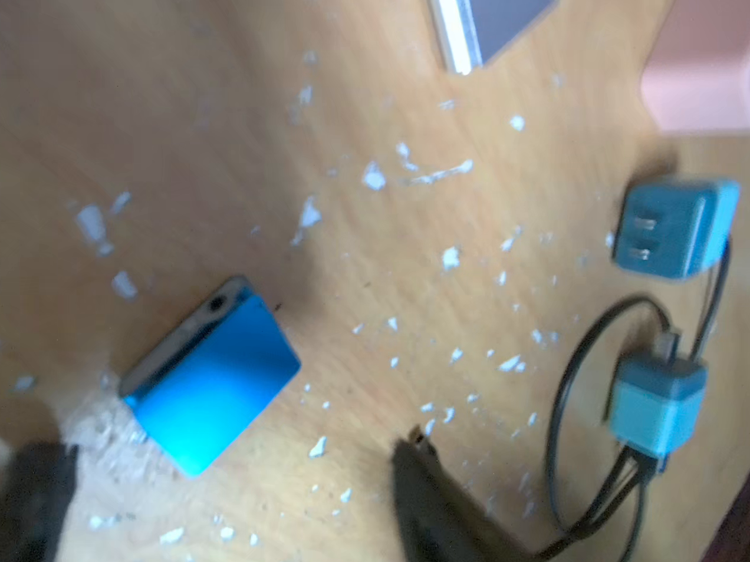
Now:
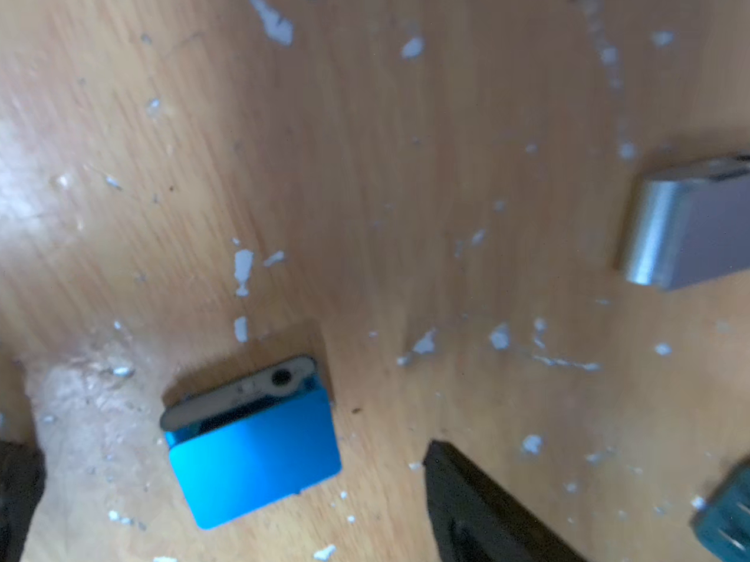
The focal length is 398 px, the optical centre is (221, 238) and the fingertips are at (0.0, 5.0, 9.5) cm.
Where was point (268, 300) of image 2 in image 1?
[137, 245]
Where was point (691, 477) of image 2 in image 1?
[594, 221]
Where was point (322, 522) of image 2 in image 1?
[302, 422]
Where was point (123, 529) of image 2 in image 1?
[114, 530]
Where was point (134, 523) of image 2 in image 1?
[121, 517]
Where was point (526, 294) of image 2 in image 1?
[377, 127]
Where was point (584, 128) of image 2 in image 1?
out of view
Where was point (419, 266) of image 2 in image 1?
[265, 145]
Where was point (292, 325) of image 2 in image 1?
[174, 257]
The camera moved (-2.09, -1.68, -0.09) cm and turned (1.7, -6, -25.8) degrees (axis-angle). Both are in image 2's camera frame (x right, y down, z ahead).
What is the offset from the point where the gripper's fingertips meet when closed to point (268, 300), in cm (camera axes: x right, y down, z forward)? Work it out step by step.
Match in image 1: (137, 245)
Lens distortion: small
Without the rotation = (137, 245) rotated by (-1.7, 6, 25.8) degrees = (181, 229)
Shift in x = 181 - 268 = -87 px
Pixels from centre = 181 - 221 = -40 px
Depth = (focal length × move right - pixels from centre × move ahead) / shift = (398 × (-2.09) - (-40) × (-0.09)) / (-87) = (-831.82 - 3.6) / (-87) = -835.42 / (-87) = 9.6 cm
Right of the camera = (x - centre x) × depth / focal length = (268 - 221) × 9.6 / 398 = 1.1 cm
Down from the camera = (y - centre y) × depth / focal length = (300 - 238) × 9.6 / 398 = 1.5 cm
Offset = (right, down, depth) - fingertips = (1.1, 1.5, 9.6) - (0.0, 5.0, 9.5) = (1.1, -3.5, 0.1) cm
Between the fingers? no
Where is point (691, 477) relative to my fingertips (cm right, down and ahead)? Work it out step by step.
Match in image 1: (594, 221)
Lens distortion: small, but non-square pixels can throw off triangulation
Estimated depth ≈ 16.5 cm
Right of the camera ≈ 19.6 cm
Down from the camera ≈ 9.4 cm
Offset = (right, down, depth) - fingertips = (19.6, 9.4, 16.5) - (0.0, 5.0, 9.5) = (19.6, 4.4, 7.0) cm
Between the fingers? no
